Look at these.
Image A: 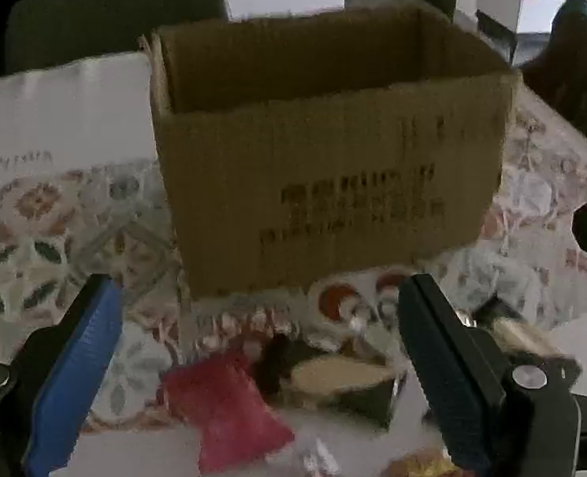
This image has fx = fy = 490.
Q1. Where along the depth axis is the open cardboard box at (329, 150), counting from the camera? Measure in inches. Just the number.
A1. 10.6

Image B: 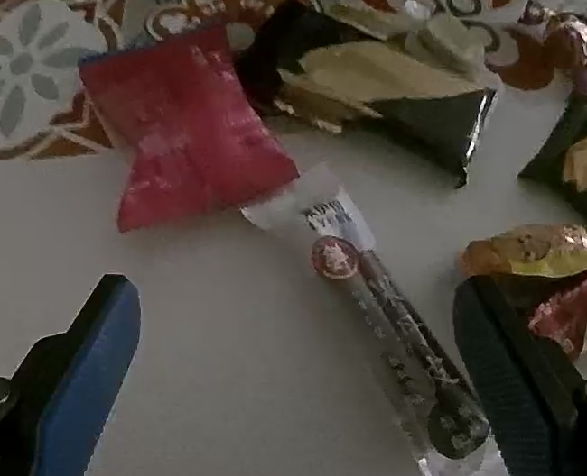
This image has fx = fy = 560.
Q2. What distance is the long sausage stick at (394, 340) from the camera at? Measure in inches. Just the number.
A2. 5.7

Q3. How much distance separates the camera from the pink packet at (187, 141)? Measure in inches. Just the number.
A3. 6.3

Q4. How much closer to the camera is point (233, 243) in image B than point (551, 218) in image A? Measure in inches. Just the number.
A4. 8.8

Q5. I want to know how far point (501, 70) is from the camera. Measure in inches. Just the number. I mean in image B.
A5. 7.9

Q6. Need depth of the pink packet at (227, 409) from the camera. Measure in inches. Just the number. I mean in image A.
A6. 10.4

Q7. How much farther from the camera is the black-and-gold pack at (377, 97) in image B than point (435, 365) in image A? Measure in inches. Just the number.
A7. 3.1

